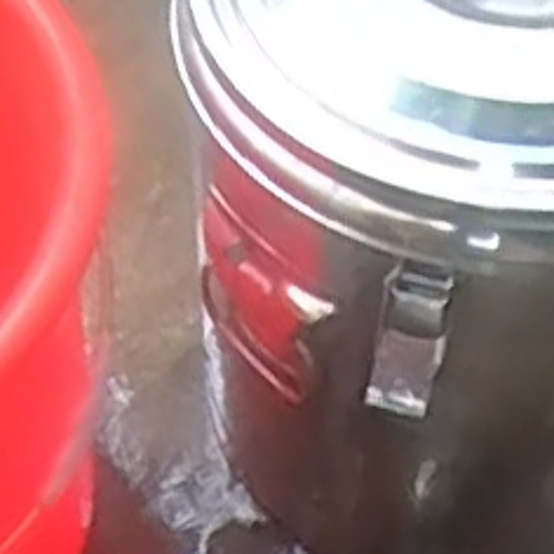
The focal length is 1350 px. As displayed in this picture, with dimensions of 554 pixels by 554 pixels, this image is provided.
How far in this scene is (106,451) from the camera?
0.90 meters

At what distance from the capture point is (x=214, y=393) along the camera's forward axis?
915 millimetres

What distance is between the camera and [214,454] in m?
0.90

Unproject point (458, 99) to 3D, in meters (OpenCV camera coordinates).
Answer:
(0.082, -0.080, 0.608)

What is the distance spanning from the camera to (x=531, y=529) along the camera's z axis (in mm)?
833

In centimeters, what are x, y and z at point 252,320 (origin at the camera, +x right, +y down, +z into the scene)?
(-1.3, 2.2, 70.1)

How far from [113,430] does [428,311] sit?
367 millimetres

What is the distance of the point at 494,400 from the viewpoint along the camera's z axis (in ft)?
2.61

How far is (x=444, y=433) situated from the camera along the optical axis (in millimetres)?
825

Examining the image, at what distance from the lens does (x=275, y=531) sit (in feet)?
2.88

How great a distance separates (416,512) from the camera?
855mm

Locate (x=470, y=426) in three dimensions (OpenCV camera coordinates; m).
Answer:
(0.117, 0.090, 0.816)

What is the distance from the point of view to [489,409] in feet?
2.63

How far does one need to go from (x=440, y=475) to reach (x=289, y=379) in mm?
160
